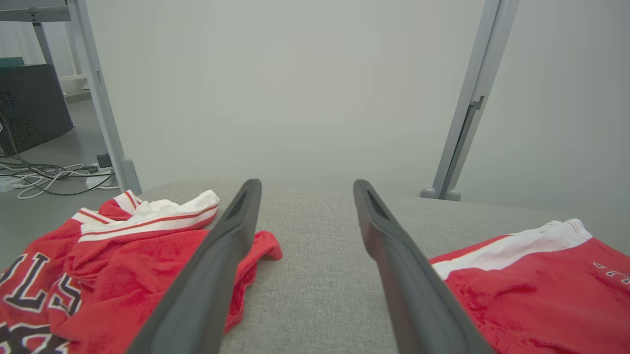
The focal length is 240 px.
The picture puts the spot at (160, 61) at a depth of 0.63 meters.
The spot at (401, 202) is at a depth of 0.40 meters.
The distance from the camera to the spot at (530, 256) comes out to 0.26 meters.
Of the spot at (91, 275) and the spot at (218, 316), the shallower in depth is the spot at (218, 316).
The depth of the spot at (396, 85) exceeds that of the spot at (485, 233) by 0.27 meters.
